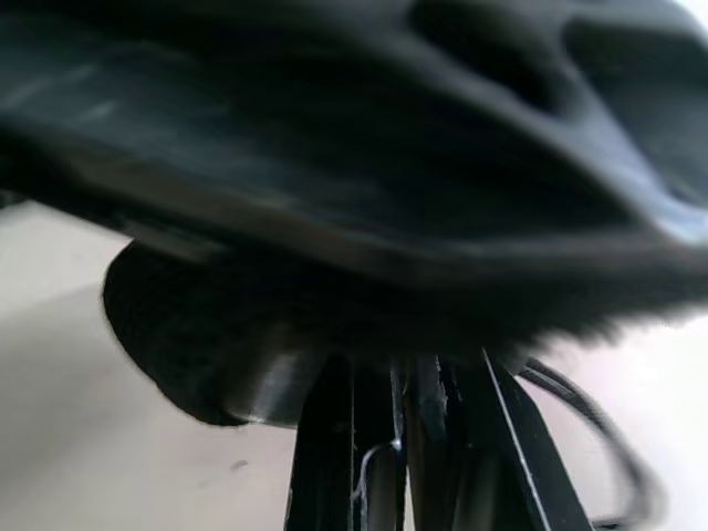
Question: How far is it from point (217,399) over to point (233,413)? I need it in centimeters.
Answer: approx 0.7cm

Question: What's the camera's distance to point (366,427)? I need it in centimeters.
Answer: The depth is 6.1cm.

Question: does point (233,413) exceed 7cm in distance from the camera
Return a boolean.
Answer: true

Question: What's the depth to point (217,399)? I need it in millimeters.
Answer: 84mm, roughly.

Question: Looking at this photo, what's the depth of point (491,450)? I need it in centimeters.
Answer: Around 5.9cm.

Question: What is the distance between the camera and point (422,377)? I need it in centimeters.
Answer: That's 7.0cm.

